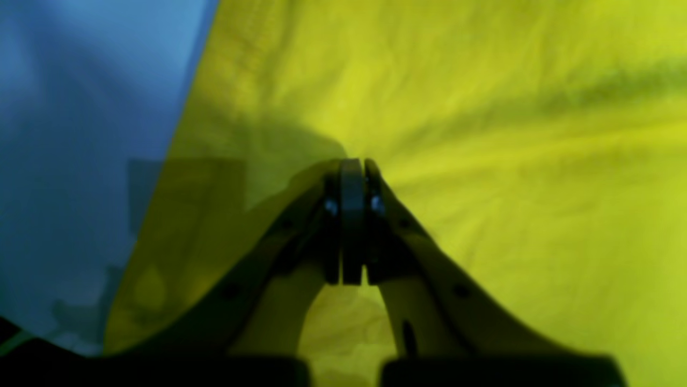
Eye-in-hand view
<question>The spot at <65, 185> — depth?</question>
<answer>Roughly 12.5 cm</answer>
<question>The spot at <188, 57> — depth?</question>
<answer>Roughly 11.5 cm</answer>
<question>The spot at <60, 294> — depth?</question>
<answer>Roughly 13.6 cm</answer>
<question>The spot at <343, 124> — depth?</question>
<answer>Roughly 12.5 cm</answer>
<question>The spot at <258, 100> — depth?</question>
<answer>Roughly 12.1 cm</answer>
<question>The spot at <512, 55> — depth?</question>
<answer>Roughly 12.1 cm</answer>
